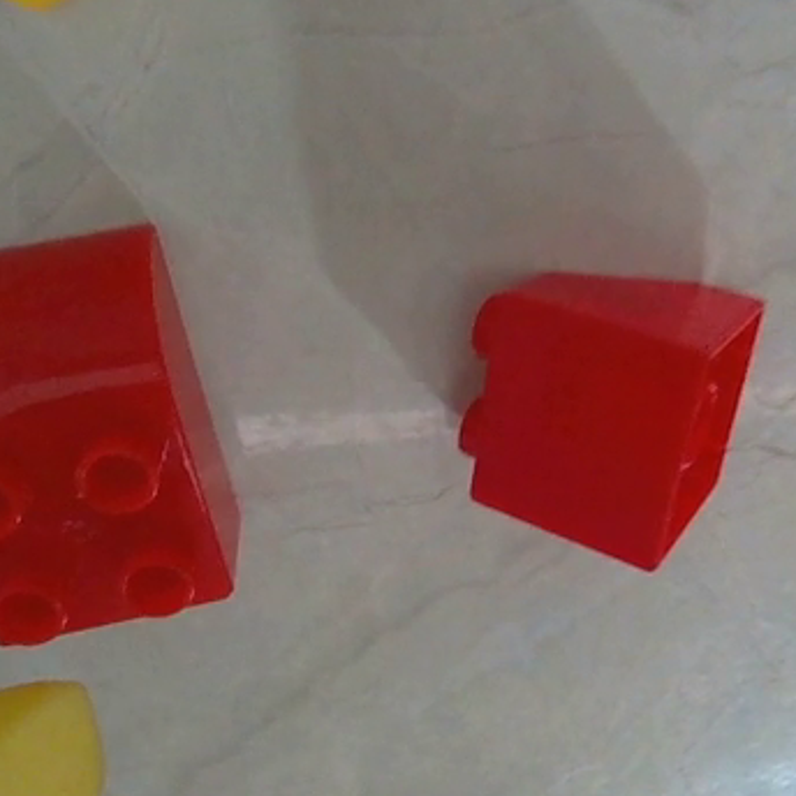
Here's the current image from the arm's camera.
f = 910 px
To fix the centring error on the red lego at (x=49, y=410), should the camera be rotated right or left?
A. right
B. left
B
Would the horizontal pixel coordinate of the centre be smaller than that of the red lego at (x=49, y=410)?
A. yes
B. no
B
